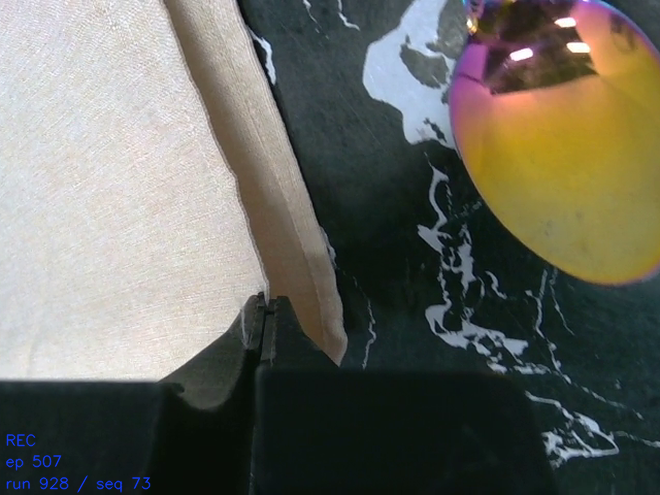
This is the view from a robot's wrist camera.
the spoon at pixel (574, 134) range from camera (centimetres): 9.5
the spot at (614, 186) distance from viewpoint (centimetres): 9.5
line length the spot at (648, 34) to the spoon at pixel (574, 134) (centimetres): 3.0
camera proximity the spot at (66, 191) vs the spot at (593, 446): spot at (593, 446)
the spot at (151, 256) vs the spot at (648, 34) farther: spot at (151, 256)
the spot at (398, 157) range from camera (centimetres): 13.5
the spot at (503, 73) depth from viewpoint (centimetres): 10.1
